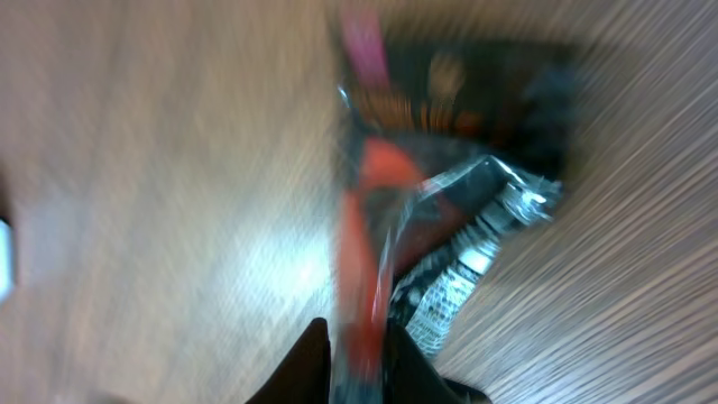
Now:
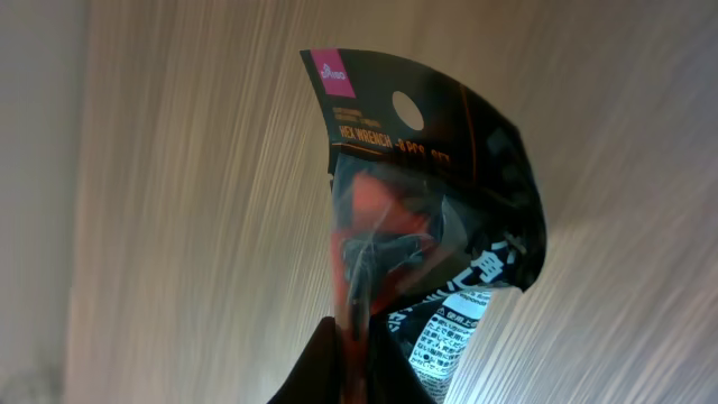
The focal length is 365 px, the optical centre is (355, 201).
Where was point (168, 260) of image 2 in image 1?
out of view
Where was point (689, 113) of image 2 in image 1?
out of view
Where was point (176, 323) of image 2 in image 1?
out of view
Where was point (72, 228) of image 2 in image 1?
out of view
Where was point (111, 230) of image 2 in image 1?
out of view
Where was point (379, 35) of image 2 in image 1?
out of view
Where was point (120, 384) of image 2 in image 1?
out of view
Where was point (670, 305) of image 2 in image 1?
out of view
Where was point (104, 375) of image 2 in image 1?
out of view
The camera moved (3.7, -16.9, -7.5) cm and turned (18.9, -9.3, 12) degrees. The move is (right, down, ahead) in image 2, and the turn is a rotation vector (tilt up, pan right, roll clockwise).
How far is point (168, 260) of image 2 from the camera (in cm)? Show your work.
Same point in image 1: out of view, so can't triangulate
Depth ≈ 29.4 cm
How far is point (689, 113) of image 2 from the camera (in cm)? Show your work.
Same point in image 1: out of view, so can't triangulate
Depth ≈ 12.9 cm
